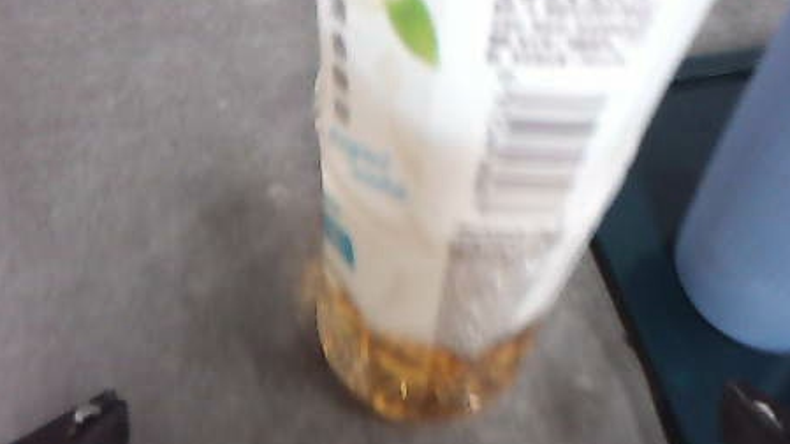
How far must the jaws travel forward to reach the level of the bottle at (504, 111) (millimeters)? Answer: I'd say 10 millimetres.
In the picture from the camera on the wrist, what's the up/down difference between the bottle at (504, 111) and the gripper's direction line (millimeters)? Answer: Go 45 millimetres up.
Estimate how far the bottle at (504, 111) sits to the left or right of the gripper tips. (Unit: millimeters) Answer: Roughly 10 millimetres right.
